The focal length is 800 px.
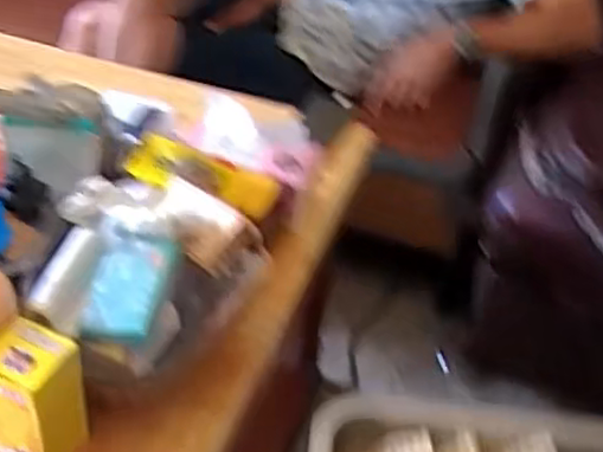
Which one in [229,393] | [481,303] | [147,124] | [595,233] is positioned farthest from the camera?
[481,303]

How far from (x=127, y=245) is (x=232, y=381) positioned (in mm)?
170

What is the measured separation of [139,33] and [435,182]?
2.089ft

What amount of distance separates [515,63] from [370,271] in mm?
607

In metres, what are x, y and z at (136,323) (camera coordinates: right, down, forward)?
(-0.138, 0.082, 0.663)

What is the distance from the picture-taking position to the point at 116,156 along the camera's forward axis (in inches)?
34.37

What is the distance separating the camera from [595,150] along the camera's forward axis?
1.446 m

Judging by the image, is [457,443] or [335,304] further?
[335,304]

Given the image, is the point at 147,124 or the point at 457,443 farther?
the point at 147,124

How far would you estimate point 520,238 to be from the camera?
1.348 meters

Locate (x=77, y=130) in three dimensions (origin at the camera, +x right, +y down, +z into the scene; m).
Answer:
(-0.244, -0.104, 0.864)

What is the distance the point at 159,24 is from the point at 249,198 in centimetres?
74.0

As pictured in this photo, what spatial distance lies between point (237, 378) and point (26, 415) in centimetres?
23.0

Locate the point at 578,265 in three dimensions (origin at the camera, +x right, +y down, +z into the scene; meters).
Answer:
(0.459, 0.066, 1.331)

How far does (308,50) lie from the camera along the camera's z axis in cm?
167.0

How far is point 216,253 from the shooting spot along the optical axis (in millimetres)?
742

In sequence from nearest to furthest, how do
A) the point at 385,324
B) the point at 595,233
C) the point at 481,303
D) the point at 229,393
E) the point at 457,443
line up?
the point at 457,443 < the point at 229,393 < the point at 595,233 < the point at 481,303 < the point at 385,324

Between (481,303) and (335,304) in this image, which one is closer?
(481,303)

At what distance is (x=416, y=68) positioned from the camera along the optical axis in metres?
1.376

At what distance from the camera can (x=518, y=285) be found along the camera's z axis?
140.1cm

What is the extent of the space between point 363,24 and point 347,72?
10.4cm

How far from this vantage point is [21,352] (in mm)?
614

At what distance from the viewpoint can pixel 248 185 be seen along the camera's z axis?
0.873 metres
